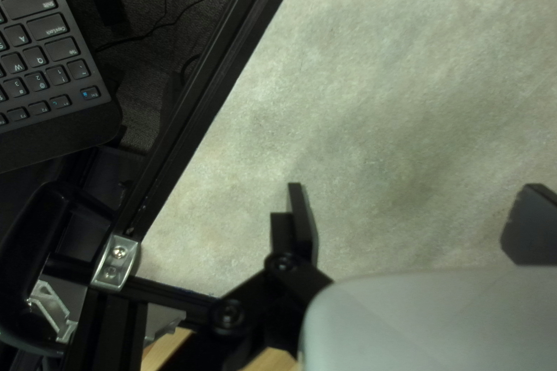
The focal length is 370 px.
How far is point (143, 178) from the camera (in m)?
0.221
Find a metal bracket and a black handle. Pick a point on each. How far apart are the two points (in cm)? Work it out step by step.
Metal bracket: at (116, 261), depth ≈ 23.9 cm
Black handle: at (17, 254), depth ≈ 26.9 cm
Difference in the image plane ≈ 8.4 cm
Depth difference = 26.9 - 23.9 = 3.0 cm
Total distance = √(difference in the image plane² + depth difference²) = √(8.4² + 3.0²) = 8.9 cm
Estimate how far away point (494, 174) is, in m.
0.268
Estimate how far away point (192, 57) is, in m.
1.044
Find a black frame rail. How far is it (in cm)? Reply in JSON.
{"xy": [195, 124], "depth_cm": 20.5}
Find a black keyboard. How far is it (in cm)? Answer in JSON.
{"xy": [3, 76], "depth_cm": 31.6}
